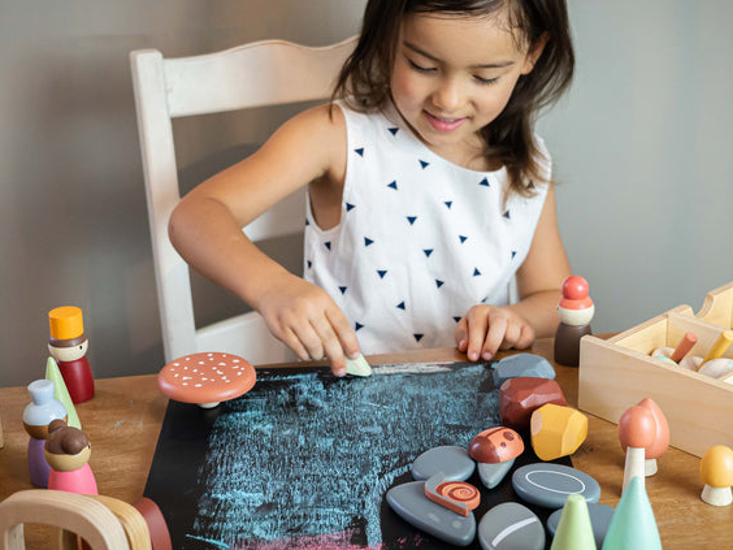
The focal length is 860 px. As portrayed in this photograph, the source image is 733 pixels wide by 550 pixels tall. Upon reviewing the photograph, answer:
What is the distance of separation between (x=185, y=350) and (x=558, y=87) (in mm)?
601

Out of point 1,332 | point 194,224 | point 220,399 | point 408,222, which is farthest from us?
point 1,332

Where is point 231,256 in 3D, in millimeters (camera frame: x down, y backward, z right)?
(-19, -915, -143)

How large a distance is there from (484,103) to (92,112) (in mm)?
621

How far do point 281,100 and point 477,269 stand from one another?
352 millimetres

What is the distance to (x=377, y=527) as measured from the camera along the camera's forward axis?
59 cm

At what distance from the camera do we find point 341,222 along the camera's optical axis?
3.84 feet

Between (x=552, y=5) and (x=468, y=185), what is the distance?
27cm

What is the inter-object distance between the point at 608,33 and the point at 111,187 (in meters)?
0.82

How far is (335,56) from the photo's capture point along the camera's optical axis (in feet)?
3.88

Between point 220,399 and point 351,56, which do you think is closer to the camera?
point 220,399

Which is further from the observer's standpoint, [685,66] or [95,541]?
[685,66]

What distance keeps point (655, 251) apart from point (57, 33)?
104 cm

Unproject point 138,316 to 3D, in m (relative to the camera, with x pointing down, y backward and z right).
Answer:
(0.07, -1.41, -0.37)

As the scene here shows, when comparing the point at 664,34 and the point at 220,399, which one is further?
the point at 664,34

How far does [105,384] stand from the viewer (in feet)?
2.71

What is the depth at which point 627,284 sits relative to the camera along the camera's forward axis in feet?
5.02

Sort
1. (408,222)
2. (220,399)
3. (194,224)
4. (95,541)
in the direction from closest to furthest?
(95,541)
(220,399)
(194,224)
(408,222)

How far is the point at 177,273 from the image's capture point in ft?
3.65

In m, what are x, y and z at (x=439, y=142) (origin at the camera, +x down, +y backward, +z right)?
(-0.18, -1.16, 0.10)

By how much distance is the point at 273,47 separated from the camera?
1.14 metres

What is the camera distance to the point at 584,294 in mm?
823

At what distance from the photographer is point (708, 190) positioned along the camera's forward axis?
147 centimetres
